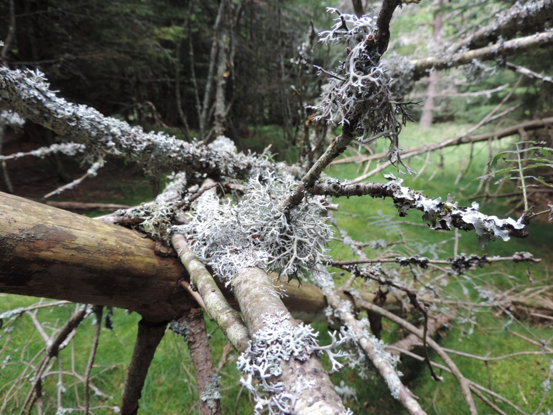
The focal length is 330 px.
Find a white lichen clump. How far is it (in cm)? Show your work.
Location: (361, 86)
Edges: (336, 8), (382, 160)
Size in pixels = sqrt((382 - 336)^2 + (160 - 8)^2) = 159 px
Actual size: about 8.0 cm
Depth = focal length * actual size / size in pixels = 330 * 8.0 / 159 = 16.6 cm
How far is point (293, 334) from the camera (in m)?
0.162
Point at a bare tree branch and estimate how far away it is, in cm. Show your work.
Location: (211, 296)
Edges: (173, 234), (245, 348)
Size in pixels = sqrt((245 - 173)^2 + (348 - 234)^2) = 135 px
Actual size: about 8.2 cm
Depth = focal length * actual size / size in pixels = 330 * 8.2 / 135 = 20.0 cm
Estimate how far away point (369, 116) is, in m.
0.168
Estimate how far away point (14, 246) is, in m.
0.199
